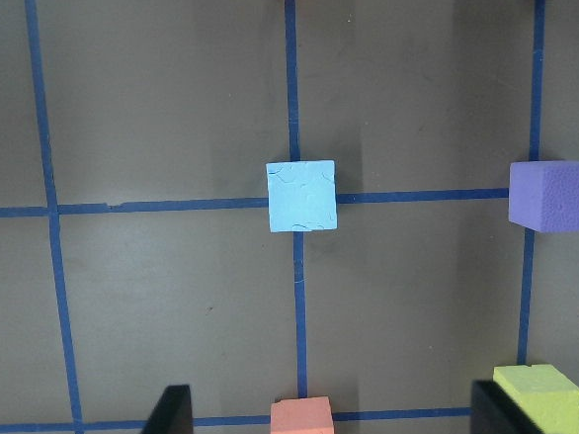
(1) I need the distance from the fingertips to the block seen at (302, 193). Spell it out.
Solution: twenty-six centimetres
